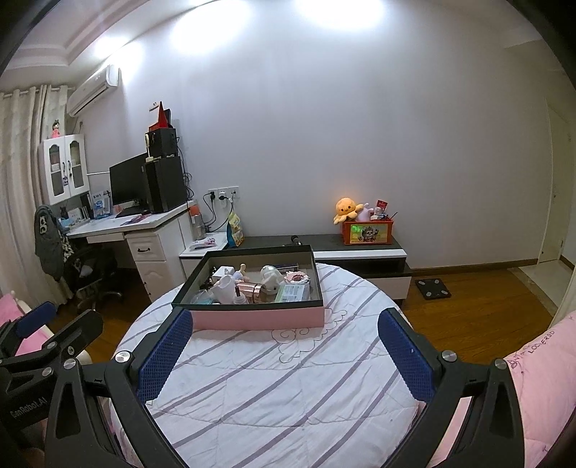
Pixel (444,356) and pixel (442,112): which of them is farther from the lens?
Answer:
Pixel (442,112).
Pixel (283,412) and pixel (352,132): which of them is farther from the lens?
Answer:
Pixel (352,132).
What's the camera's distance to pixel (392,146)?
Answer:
Roughly 1.30 m.
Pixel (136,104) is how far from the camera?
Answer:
Roughly 1.34 m.
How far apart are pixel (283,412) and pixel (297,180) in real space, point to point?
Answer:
Roughly 1.44 m.
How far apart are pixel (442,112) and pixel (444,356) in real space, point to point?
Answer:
Roughly 1.86 m.
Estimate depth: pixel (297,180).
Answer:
Roughly 1.50 m.
